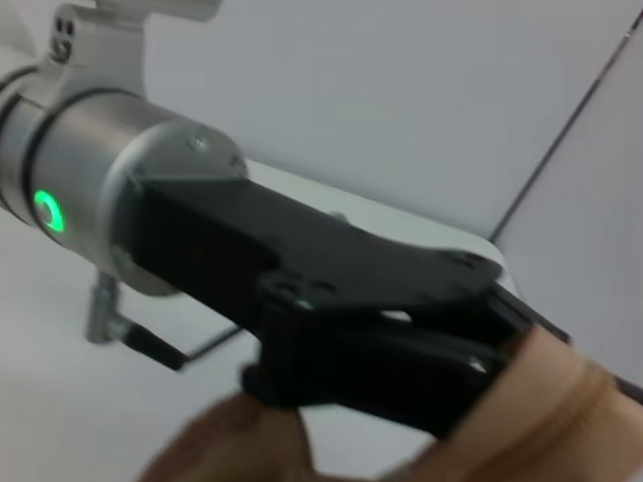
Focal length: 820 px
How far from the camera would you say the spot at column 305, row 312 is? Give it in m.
0.156 m
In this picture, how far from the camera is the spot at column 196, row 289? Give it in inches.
8.2 in
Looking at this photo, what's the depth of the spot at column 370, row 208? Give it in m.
0.783 m
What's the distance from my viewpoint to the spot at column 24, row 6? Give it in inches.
27.3 in
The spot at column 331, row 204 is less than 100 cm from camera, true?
Yep
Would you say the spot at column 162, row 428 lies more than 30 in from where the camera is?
Nope
